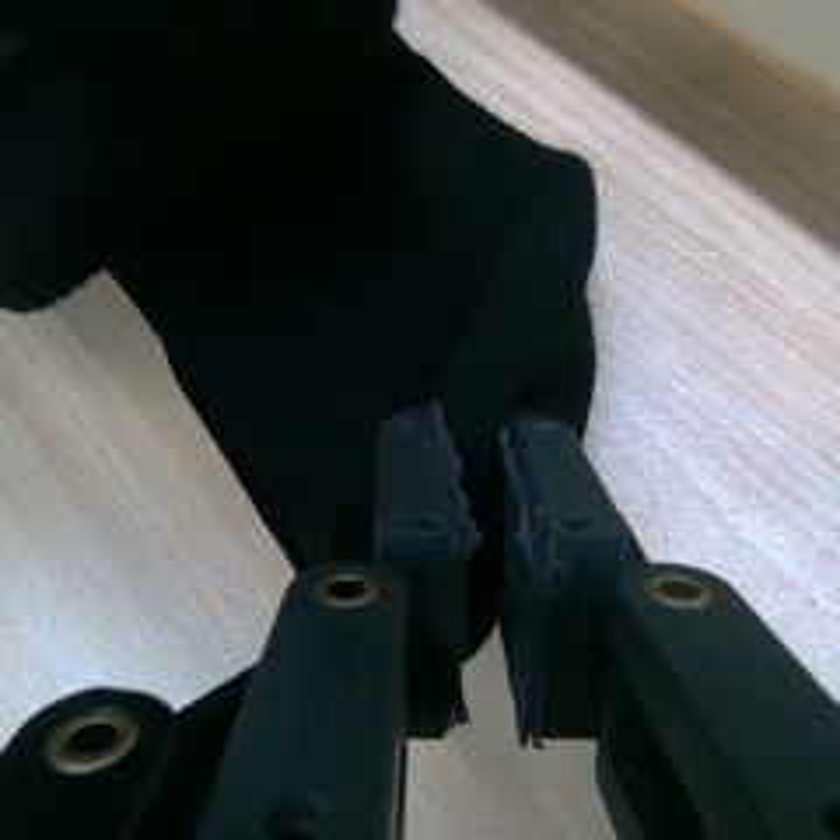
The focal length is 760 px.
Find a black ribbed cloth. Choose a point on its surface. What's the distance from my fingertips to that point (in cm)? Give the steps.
Where the fingertips would meet: pixel (464, 464), depth: about 11.2 cm
Black ribbed cloth: pixel (222, 148), depth: about 10.3 cm
Ahead = object depth - fingertip depth = 10.3 - 11.2 = -0.9 cm
Right of the fingertips: about -3.4 cm
Down from the fingertips: about -4.3 cm
Total distance = sqrt(ahead^2 + right^2 + down^2) = sqrt((-0.9)^2 + (-3.4)^2 + (-4.3)^2) = 5.6 cm
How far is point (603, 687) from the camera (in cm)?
6.6
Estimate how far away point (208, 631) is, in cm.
14.7
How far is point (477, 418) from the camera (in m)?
0.093
